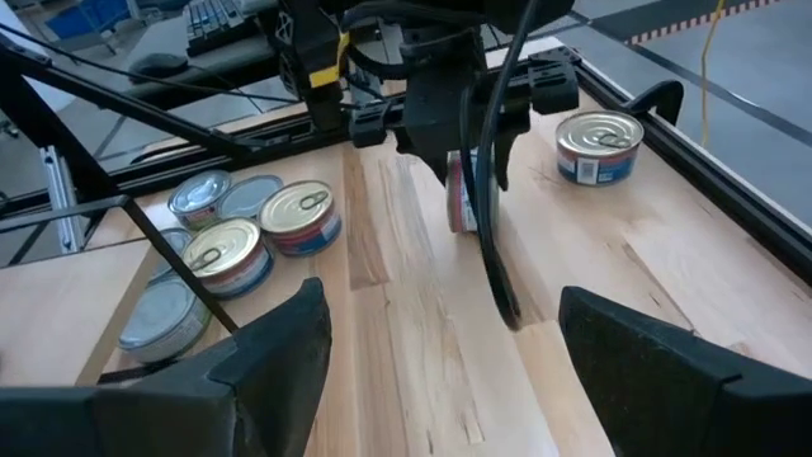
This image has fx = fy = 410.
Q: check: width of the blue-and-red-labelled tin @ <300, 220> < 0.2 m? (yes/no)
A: Yes.
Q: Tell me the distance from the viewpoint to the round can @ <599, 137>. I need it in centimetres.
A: 42.9 cm.
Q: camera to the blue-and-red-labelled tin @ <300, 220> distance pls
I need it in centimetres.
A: 43.1 cm.
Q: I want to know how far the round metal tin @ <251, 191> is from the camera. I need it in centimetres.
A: 50.7 cm.
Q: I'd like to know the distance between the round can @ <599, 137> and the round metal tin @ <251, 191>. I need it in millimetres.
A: 405 mm.
